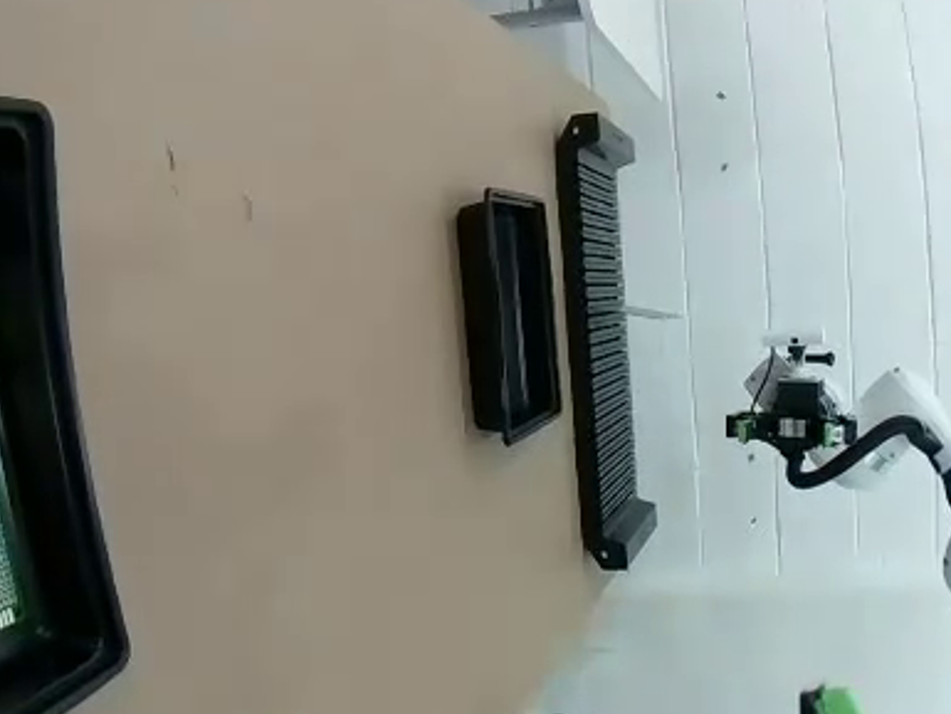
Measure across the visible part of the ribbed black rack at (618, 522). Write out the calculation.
Real size ~ 47.7 cm
Edges: (592, 114), (620, 570)
Size in pixels = sqrt((620 - 592)**2 + (570 - 114)**2) = 457 px
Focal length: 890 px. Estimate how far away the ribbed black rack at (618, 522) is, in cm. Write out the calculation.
Distance = focal length * real size / size in pixels = 890 * 47.7 / 457 = 92.9 cm
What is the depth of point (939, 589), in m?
2.011
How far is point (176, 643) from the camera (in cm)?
33.3
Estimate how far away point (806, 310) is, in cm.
199.3
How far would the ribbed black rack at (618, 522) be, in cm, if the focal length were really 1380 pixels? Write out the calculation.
Distance = focal length * real size / size in pixels = 1380 * 47.7 / 457 = 144.0 cm
